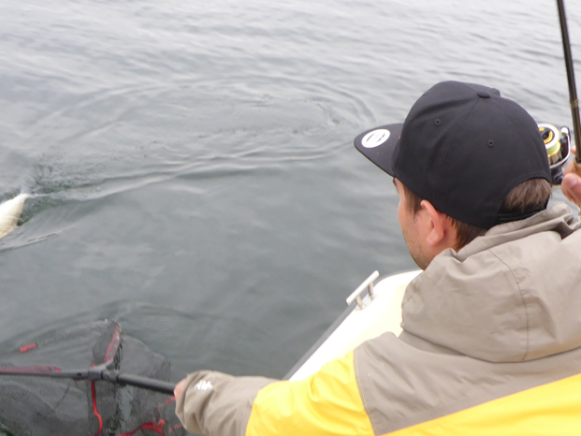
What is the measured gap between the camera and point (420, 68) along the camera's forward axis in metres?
11.0

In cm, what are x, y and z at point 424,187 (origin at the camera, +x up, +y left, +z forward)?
(8, -34, 185)

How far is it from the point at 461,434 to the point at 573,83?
1.87 metres

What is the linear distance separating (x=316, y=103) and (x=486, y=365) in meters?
8.12

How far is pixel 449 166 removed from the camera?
180 centimetres

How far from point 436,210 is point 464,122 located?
0.77ft

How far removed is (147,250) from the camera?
6.11 meters

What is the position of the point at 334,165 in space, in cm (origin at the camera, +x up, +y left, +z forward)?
(57, -48, 783)

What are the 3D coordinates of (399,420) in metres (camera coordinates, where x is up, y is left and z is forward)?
(-0.47, -0.25, 1.67)

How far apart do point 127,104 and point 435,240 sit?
25.5 ft

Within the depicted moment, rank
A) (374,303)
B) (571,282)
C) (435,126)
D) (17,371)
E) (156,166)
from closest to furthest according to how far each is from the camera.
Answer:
(571,282)
(435,126)
(17,371)
(374,303)
(156,166)

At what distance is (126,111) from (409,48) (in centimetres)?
521

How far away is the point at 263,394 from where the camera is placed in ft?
6.49

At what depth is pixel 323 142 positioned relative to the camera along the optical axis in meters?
8.37

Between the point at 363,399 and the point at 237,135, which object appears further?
the point at 237,135

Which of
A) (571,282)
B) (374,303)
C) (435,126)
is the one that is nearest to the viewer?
(571,282)

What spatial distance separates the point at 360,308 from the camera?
4148mm

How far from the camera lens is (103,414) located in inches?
134

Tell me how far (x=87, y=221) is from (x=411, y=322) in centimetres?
527

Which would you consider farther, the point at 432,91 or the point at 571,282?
the point at 432,91

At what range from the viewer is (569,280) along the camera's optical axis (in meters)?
1.56

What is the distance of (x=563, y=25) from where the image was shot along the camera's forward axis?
118 inches
